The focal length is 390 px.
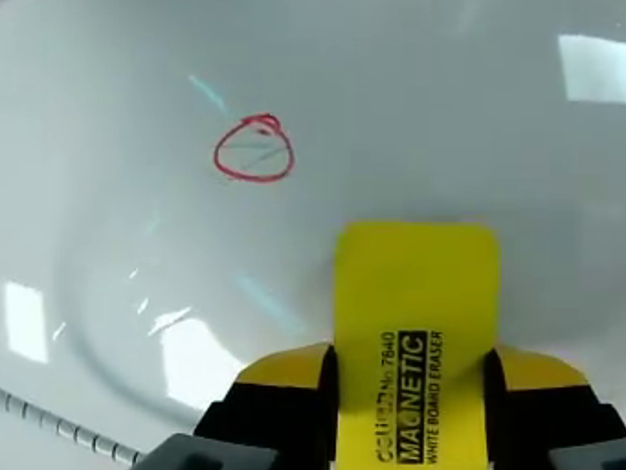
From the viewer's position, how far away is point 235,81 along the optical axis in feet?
0.504

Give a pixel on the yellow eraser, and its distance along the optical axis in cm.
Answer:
(415,287), 10.0 cm

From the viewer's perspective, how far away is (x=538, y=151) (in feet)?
0.416

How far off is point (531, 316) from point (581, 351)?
2.8 centimetres

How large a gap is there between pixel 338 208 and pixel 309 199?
0.038 feet

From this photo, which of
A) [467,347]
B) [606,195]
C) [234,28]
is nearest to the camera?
[467,347]

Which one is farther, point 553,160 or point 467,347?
point 553,160

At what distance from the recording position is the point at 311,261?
5.58 inches

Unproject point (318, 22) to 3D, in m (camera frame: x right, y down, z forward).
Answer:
(-0.001, -0.089, 0.148)

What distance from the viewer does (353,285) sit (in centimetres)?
10.5

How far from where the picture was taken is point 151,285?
6.10 inches

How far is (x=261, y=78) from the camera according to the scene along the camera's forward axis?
0.496 feet

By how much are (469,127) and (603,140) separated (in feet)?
0.194

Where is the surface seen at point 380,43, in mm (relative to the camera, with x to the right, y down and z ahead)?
(25, -78, 142)

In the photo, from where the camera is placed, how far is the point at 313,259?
14.2 cm

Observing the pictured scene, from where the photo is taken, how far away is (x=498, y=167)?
5.11 inches

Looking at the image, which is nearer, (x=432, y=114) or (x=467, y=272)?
(x=467, y=272)

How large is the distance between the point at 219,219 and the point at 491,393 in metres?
0.113
